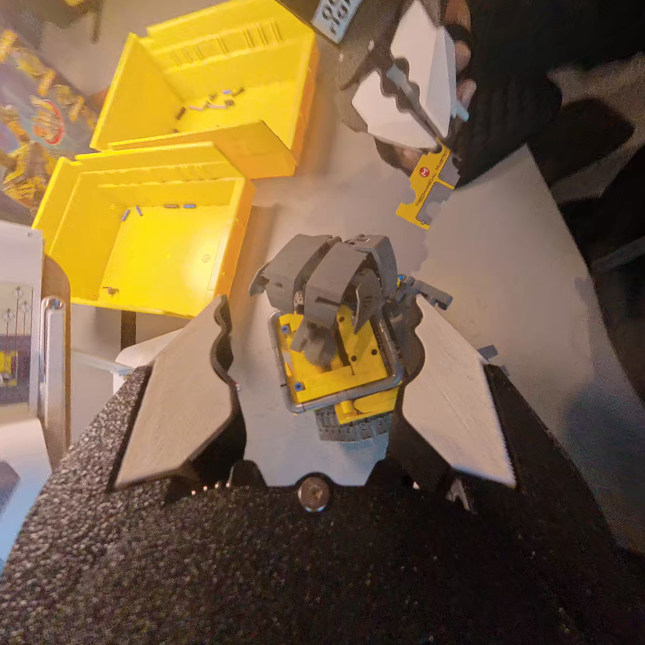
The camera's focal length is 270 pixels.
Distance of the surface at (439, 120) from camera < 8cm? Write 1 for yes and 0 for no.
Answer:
0
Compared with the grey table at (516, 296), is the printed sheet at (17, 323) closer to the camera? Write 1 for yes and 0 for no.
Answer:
1
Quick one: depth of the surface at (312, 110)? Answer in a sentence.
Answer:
The camera is separated from the surface at (312, 110) by 42.1cm.
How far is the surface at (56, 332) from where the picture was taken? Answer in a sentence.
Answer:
In camera coordinates, the surface at (56, 332) has a depth of 23.1cm.
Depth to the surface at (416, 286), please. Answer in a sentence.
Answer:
Measured from the camera, the surface at (416, 286) is 22.1cm away.
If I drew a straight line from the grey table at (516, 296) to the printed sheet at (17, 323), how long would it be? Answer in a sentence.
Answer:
As the crow flies, the grey table at (516, 296) to the printed sheet at (17, 323) is 45.9cm.
